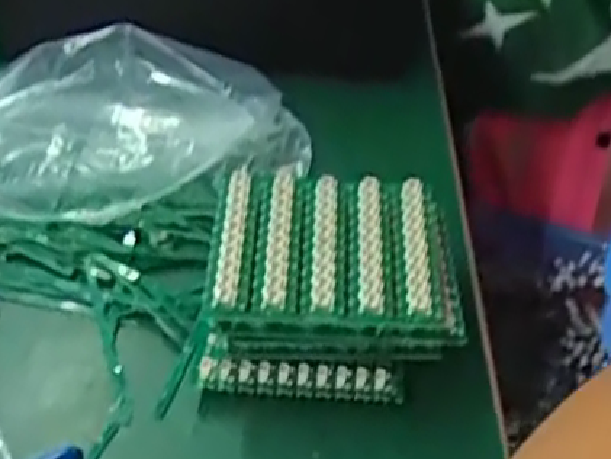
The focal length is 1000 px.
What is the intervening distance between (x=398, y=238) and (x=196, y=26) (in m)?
0.336

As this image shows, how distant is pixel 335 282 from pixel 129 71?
166 mm

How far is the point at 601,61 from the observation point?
1.170 meters

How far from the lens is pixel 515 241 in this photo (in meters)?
1.115

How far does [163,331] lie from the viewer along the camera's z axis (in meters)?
0.420

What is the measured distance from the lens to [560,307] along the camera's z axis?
0.902m

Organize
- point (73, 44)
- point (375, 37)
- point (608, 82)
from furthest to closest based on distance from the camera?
point (608, 82) → point (375, 37) → point (73, 44)

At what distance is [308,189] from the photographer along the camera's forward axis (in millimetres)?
417

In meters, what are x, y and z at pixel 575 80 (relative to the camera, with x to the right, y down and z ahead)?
(0.328, -0.181, 1.193)

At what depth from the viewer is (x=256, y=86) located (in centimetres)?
51.4

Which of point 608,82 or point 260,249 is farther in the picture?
point 608,82

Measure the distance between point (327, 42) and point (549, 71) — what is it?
0.561 m

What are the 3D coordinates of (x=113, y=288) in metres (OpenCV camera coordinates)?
(-0.082, 0.025, 0.434)

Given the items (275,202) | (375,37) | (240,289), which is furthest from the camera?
(375,37)

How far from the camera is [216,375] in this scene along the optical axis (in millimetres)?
390

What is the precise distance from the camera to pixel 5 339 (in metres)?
0.424

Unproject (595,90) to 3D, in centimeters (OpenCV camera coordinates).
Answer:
(36.1, -17.3, 122.2)

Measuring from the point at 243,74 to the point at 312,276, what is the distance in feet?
0.519

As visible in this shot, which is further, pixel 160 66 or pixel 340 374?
pixel 160 66

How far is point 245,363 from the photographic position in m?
0.389

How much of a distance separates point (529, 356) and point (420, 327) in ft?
1.822

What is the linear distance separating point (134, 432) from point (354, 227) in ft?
0.383

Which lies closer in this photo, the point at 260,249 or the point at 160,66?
the point at 260,249
